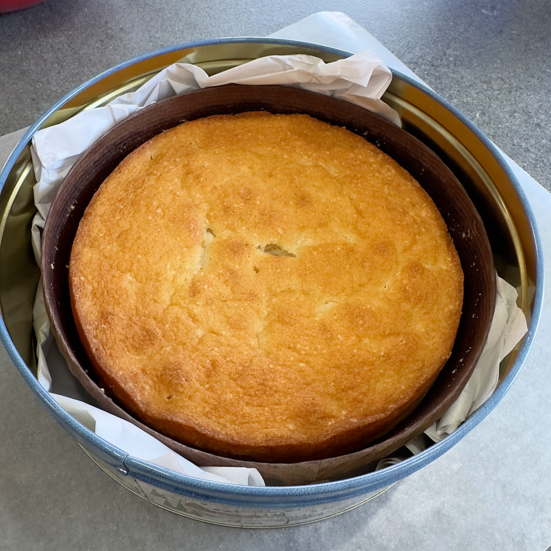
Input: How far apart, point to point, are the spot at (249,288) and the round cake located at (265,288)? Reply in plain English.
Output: My estimate is 0.7cm.
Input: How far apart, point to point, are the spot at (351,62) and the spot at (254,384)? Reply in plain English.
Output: My estimate is 16.3cm.
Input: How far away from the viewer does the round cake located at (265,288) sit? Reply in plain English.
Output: Approximately 41.3cm.
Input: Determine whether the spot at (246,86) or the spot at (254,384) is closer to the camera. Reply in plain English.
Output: The spot at (254,384) is closest.
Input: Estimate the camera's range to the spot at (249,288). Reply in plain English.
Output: Maybe 41.2cm.
